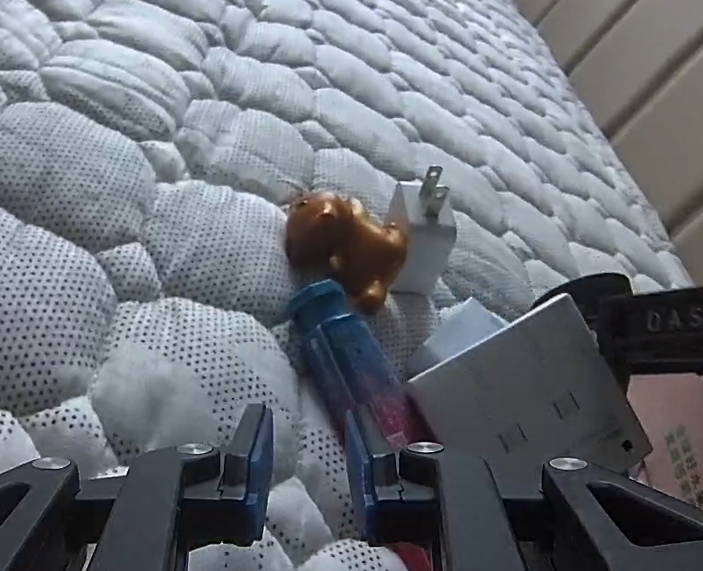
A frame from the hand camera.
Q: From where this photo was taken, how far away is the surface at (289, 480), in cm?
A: 19.7
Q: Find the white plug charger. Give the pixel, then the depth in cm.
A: (424, 232), 27.2 centimeters
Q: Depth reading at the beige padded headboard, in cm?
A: 66.6
